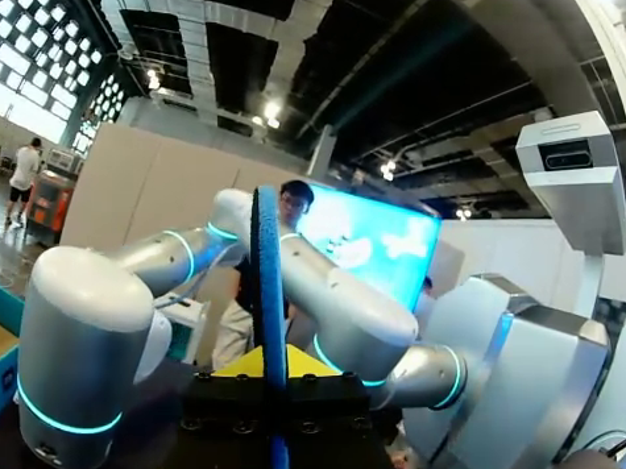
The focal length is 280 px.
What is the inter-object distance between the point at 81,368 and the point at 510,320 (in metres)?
0.48

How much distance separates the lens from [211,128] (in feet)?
21.81

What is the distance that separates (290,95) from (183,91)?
3.01 meters

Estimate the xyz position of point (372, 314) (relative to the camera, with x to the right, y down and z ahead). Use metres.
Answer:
(0.075, 0.098, 0.333)

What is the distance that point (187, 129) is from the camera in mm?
6506

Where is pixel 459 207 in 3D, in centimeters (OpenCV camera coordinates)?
(377.4, -69.4, 644.4)

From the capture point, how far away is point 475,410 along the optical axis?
1.010 feet

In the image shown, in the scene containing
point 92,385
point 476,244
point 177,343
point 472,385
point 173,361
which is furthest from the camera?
point 476,244

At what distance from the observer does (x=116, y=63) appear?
494.0 cm

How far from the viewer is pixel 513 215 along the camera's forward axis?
5388 mm

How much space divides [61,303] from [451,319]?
1.946 ft

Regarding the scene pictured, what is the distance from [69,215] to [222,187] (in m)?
1.58

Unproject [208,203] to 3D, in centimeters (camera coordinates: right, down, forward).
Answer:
(-82.2, -25.0, 209.9)

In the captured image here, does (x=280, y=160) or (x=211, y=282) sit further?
(x=280, y=160)

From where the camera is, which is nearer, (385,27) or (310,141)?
(385,27)

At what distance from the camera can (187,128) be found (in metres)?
6.51

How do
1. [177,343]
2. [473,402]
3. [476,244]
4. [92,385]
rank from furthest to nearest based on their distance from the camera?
[476,244]
[177,343]
[473,402]
[92,385]

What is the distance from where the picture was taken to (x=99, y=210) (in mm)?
1939

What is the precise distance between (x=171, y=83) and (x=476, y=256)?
739.0 centimetres

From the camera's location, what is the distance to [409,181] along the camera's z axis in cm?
667.0

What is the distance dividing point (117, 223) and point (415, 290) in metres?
2.39

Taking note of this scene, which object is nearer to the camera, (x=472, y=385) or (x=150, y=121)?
(x=472, y=385)

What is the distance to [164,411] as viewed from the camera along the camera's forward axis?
1.950 feet
